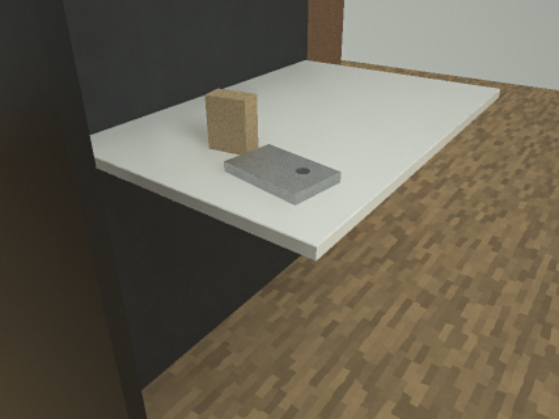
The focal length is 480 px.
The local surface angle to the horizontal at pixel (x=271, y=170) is 0 deg.
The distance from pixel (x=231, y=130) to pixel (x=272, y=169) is 0.164 m.
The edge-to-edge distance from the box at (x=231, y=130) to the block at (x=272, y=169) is 0.023 m.
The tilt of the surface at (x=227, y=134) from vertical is 0 deg.
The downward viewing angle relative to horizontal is 30 deg.
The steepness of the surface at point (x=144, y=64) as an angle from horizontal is 90 deg.
